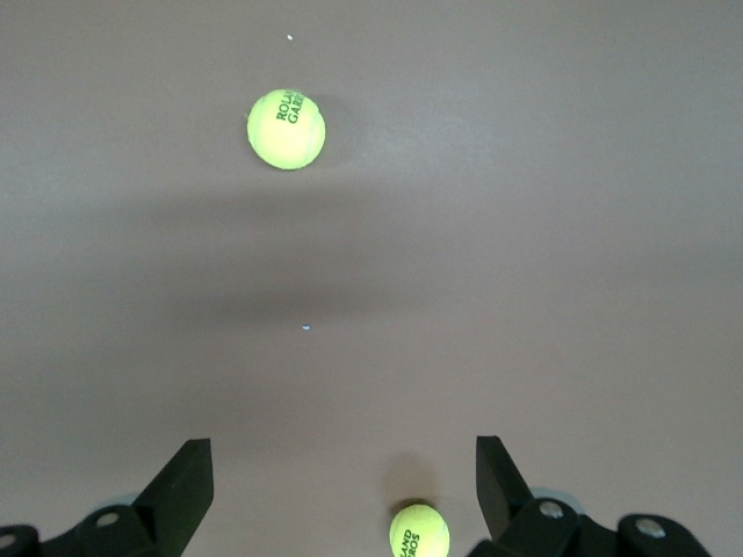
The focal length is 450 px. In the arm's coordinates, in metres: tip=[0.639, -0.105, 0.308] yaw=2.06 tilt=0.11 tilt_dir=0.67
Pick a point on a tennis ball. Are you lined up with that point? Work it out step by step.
Tennis ball: at (285, 121)
Where the gripper would land: (354, 270)
Error right in the picture ≈ -0.055 m
Error up in the picture ≈ 0.141 m
Picture right, in the arm's axes = (cos(yaw), sin(yaw)) = (cos(2.06), sin(2.06)) = (-0.470, 0.883)
Picture up, in the arm's axes = (-sin(yaw), cos(yaw)) = (-0.883, -0.470)
Move = error right × picture right + error up × picture up = -0.055 × (-0.470, 0.883) + 0.141 × (-0.883, -0.470) = (-0.099, -0.115) m
Goal = tip + move = (0.639, -0.105) + (-0.099, -0.115) = (0.540, -0.220) m
Distance to move = √((-0.099)² + (-0.115)²) = 0.152 m
Lined up (within 0.02 m)? 0.152 ≥ 0.02, so no
